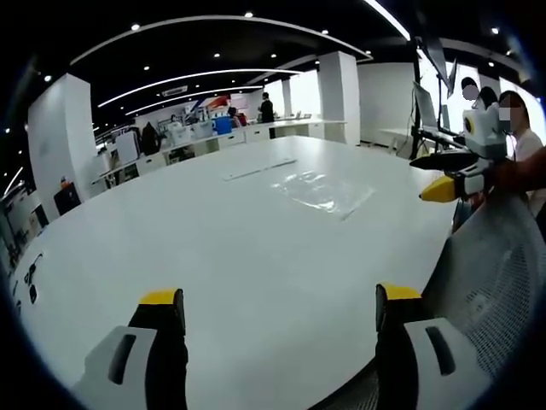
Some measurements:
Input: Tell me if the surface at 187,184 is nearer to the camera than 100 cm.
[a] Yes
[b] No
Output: [a] Yes
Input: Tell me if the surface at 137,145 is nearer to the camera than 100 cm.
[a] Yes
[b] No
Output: [b] No
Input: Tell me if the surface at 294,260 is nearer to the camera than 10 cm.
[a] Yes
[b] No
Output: [b] No
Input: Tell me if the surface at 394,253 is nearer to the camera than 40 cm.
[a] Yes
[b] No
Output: [a] Yes
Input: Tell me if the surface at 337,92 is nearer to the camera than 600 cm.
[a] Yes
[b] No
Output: [a] Yes
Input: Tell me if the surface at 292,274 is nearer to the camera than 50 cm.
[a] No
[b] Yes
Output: [b] Yes
